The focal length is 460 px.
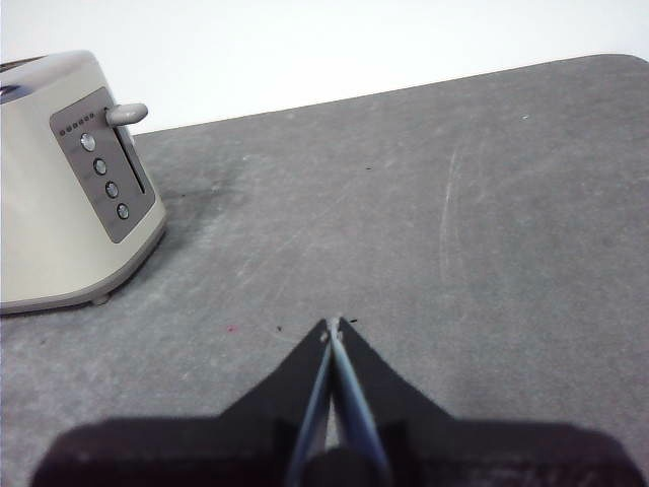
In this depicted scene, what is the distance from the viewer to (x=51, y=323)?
380 mm

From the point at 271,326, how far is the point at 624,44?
0.67 m

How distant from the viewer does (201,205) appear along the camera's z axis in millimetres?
515

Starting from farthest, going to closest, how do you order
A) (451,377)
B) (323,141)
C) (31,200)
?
(323,141) > (31,200) > (451,377)

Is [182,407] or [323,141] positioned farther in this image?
[323,141]

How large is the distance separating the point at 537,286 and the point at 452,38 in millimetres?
504

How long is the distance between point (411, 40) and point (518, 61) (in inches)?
6.47

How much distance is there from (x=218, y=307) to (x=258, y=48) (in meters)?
0.50

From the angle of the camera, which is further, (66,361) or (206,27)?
(206,27)

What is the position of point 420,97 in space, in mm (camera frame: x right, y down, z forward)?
(129, -212, 674)

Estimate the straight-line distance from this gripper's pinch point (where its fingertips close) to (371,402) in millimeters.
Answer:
39

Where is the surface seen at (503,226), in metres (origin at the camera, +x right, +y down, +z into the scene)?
(0.136, -0.012, 0.364)

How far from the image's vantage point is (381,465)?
0.07m

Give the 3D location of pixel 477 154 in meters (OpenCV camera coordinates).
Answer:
(0.152, -0.092, 0.481)

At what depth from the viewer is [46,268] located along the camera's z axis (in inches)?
13.94

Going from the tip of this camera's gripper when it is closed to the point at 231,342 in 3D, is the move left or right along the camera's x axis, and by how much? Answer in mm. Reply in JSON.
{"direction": "left", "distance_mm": 71}

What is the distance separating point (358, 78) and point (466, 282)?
19.65 inches

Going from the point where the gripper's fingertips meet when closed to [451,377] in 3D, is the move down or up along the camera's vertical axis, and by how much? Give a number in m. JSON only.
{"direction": "down", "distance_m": 0.047}

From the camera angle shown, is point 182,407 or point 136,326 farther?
point 136,326

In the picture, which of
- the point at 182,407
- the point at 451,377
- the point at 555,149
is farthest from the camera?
the point at 555,149

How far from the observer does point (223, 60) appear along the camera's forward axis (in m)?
0.73

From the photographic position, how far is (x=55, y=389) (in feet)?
1.03

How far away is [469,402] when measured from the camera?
0.24m

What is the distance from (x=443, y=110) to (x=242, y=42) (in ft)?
1.08

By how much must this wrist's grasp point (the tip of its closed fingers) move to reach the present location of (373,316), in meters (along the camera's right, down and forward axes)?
(0.027, 0.021, 0.188)

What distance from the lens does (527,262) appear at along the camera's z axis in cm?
32.3

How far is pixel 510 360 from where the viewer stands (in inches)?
10.17
